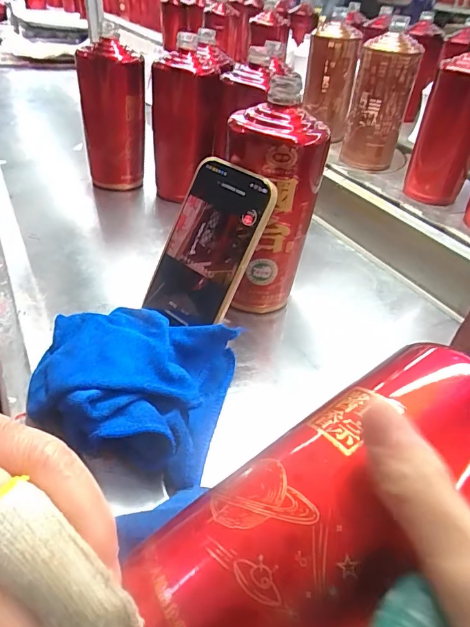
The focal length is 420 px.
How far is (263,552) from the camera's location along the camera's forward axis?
13.7cm

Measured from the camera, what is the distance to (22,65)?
1.197 metres

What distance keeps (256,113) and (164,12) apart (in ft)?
3.227

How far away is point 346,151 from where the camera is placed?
0.679 m

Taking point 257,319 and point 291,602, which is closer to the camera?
point 291,602

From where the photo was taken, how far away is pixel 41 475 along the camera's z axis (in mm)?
132

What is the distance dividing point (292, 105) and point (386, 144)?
0.371 meters

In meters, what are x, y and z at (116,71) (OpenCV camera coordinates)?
(-0.140, -0.287, 0.503)

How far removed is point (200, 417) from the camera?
0.307 m

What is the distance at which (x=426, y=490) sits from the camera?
0.124m

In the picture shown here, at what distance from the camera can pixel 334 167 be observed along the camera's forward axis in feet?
2.155

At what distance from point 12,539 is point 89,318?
24.2cm

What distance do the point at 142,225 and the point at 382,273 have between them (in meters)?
0.302

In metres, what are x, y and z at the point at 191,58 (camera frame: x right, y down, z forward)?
(-0.052, -0.301, 0.502)

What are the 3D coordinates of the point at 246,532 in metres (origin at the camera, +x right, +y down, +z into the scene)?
(0.004, 0.074, 0.143)

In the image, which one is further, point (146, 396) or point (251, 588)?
point (146, 396)

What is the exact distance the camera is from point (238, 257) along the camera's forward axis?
0.324 metres

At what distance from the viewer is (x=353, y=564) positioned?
0.134 meters

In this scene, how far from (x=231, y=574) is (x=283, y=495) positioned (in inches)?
1.17

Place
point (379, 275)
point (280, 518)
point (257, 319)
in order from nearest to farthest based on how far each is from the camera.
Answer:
point (280, 518) < point (257, 319) < point (379, 275)

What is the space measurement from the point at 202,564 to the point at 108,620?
32 millimetres

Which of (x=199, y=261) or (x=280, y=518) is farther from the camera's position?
(x=199, y=261)

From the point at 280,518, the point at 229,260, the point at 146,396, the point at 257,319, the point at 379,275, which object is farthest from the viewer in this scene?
the point at 379,275
